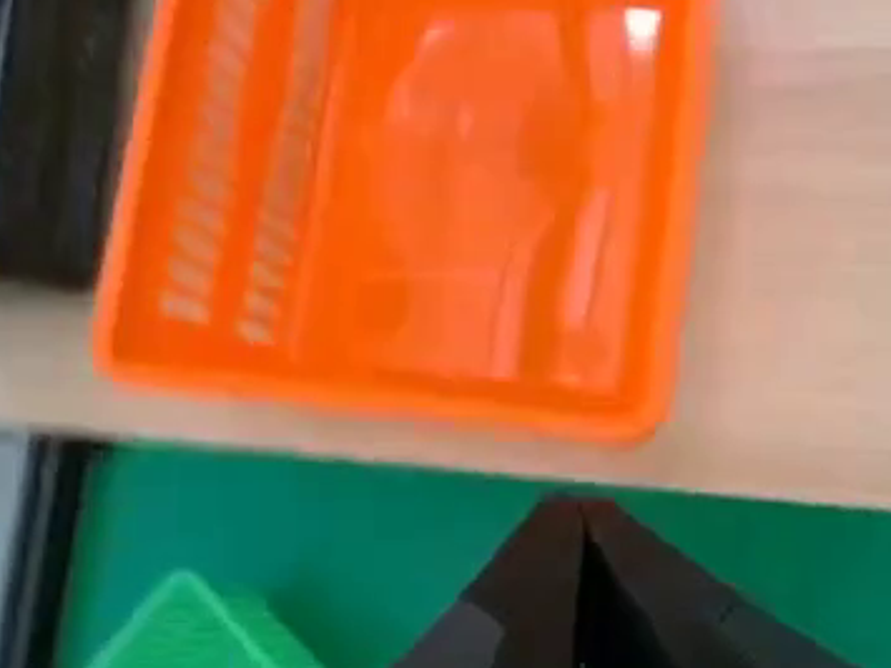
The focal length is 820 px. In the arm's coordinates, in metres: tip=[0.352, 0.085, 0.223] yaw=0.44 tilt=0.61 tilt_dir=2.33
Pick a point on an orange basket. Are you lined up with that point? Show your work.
Orange basket: pixel (402, 229)
Going straight down, the gripper lands at: (625, 558)
Offset right in the picture ≈ -0.053 m
Offset up in the picture ≈ 0.084 m
Picture right, in the arm's axes = (cos(yaw), sin(yaw)) = (cos(0.44), sin(0.44)) = (0.905, 0.426)
Picture up, in the arm's axes = (-sin(yaw), cos(yaw)) = (-0.426, 0.905)
Move = offset right × picture right + offset up × picture up = -0.053 × (0.905, 0.426) + 0.084 × (-0.426, 0.905) = (-0.084, 0.053) m
Target = tip + move = (0.352, 0.085) + (-0.084, 0.053) = (0.268, 0.138) m
Distance to move = √((-0.084)² + 0.053²) = 0.099 m
Lined up (within 0.02 m)? 0.099 ≥ 0.02, so no
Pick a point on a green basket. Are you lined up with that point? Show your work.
Green basket: pixel (202, 646)
Going straight down, the gripper lands at: (625, 558)
Offset right in the picture ≈ -0.182 m
Offset up in the picture ≈ -0.029 m
Picture right, in the arm's axes = (cos(yaw), sin(yaw)) = (cos(0.44), sin(0.44)) = (0.905, 0.426)
Picture up, in the arm's axes = (-sin(yaw), cos(yaw)) = (-0.426, 0.905)
Move = offset right × picture right + offset up × picture up = -0.182 × (0.905, 0.426) + (-0.029) × (-0.426, 0.905) = (-0.152, -0.104) m
Target = tip + move = (0.352, 0.085) + (-0.152, -0.104) = (0.200, -0.019) m
Distance to move = √((-0.152)² + (-0.104)²) = 0.184 m
Lined up (within 0.02 m)? 0.184 ≥ 0.02, so no
